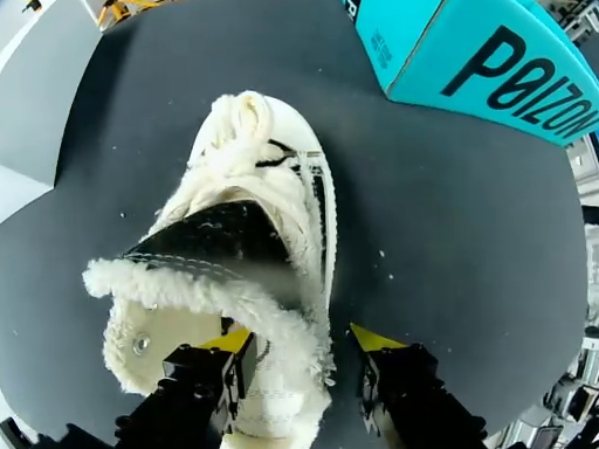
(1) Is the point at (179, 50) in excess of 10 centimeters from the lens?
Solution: yes
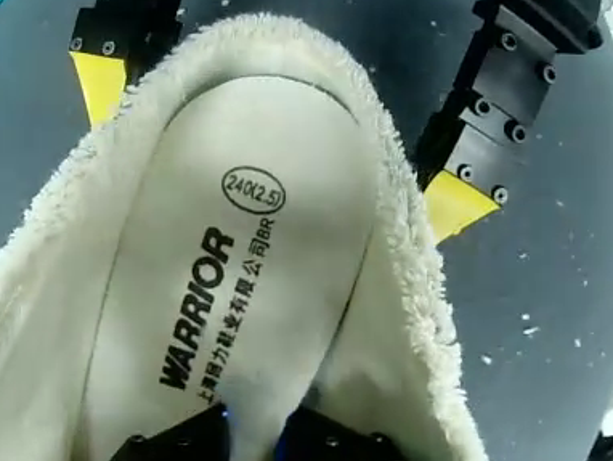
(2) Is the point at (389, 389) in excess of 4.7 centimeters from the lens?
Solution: yes
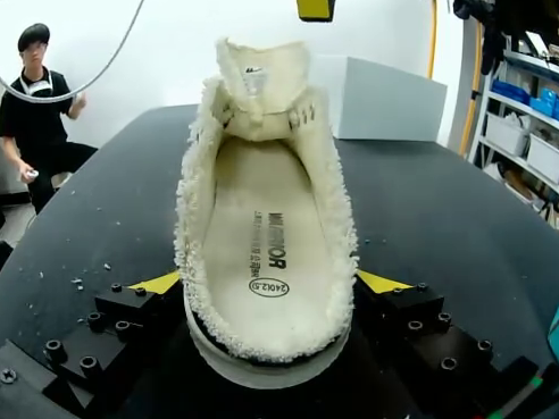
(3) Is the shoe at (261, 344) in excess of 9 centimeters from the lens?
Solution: no
